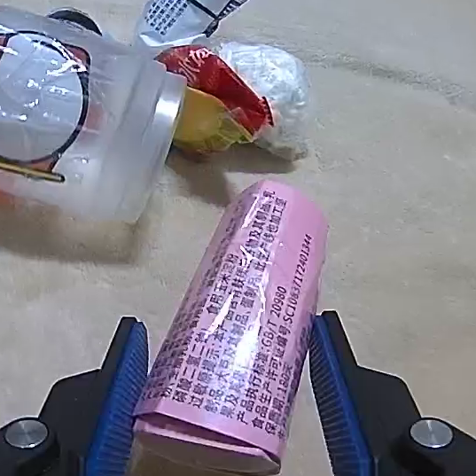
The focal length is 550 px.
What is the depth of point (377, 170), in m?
0.279
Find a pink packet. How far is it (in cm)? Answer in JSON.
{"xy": [217, 401], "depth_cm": 9.5}
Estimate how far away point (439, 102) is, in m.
0.354
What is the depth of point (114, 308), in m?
0.178
